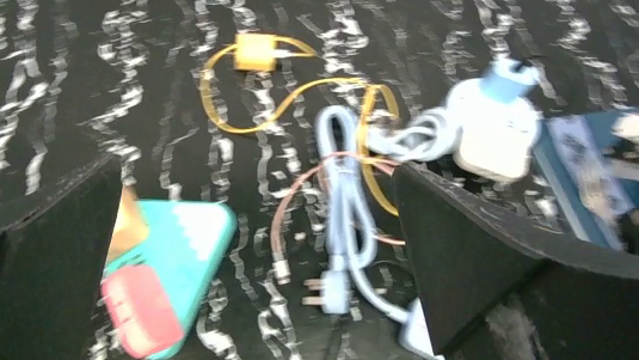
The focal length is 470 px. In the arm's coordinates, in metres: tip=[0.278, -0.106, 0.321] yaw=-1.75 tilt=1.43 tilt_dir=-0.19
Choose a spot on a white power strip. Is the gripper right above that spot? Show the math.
White power strip: at (415, 336)
Going straight down, the gripper lands at: (240, 319)
Offset right in the picture ≈ 0.149 m
Offset up in the picture ≈ -0.015 m
Picture right, in the arm's axes = (cos(yaw), sin(yaw)) = (cos(-1.75), sin(-1.75)) = (-0.178, -0.984)
Picture up, in the arm's axes = (-sin(yaw), cos(yaw)) = (0.984, -0.178)
Move = offset right · picture right + offset up · picture up = 0.149 · (-0.178, -0.984) + (-0.015) · (0.984, -0.178) = (-0.041, -0.144) m
New position = tip + move = (0.278, -0.106) + (-0.041, -0.144) = (0.237, -0.250) m
Distance to move = √((-0.041)² + (-0.144)²) = 0.150 m
Lined up (within 0.02 m)? 0.150 ≥ 0.02, so no
